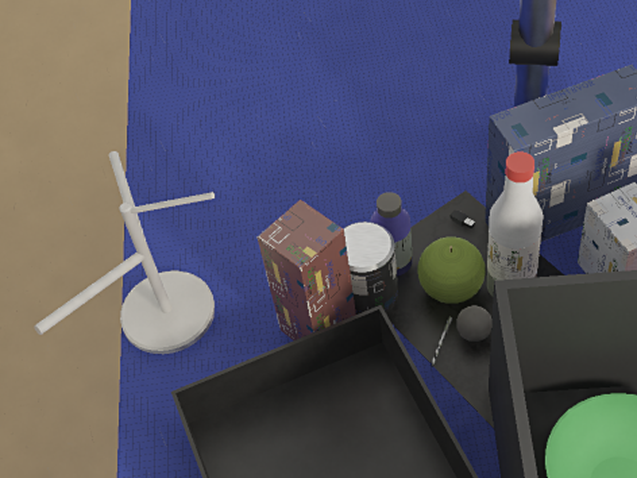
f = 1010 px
1. Where along the depth axis is the bowl at (629, 470), counting from the camera?
1.102 m
2. Where along the depth axis is the can at (371, 266), counting from the camera?
1.174 m
3. Where along the depth axis is the spot at (479, 311), counting from the camera?
1.202 m
4. Where along the depth axis is the bottle at (514, 224), counting from the camera?
1.134 m
5. Where along the depth axis is the box at (307, 270), counting from the camera?
1.091 m
